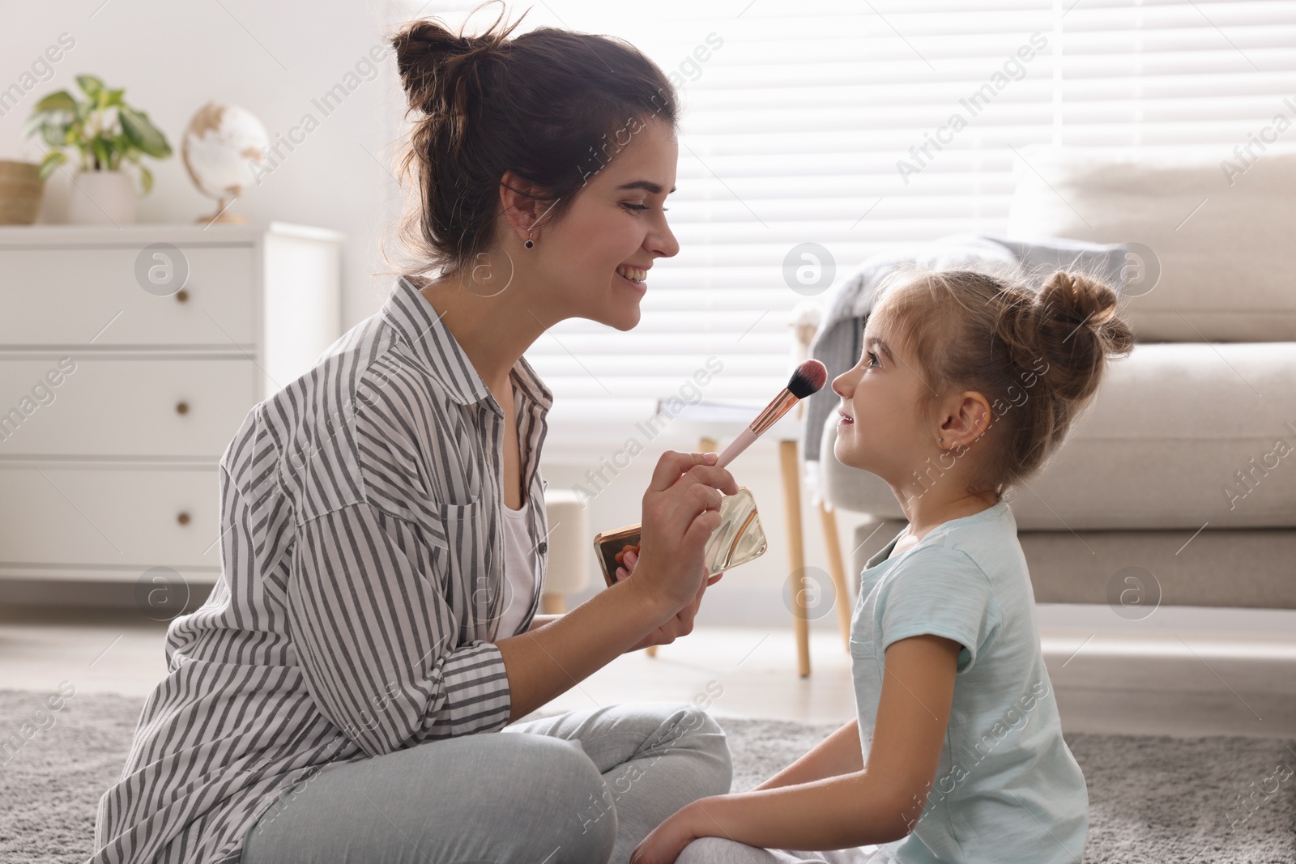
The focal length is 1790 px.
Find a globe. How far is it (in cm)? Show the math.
Location: (223, 155)
Edges: (218, 222), (226, 105)
Apparent size = √((226 - 218)² + (222 - 105)²) = 117 px
Actual size ≈ 26.0 cm
Distance from the camera = focal length × actual size / apparent size = 1790 × 26.0 / 117 = 397.8 cm
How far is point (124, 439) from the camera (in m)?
3.789
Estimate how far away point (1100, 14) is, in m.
3.957
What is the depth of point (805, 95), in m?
4.151
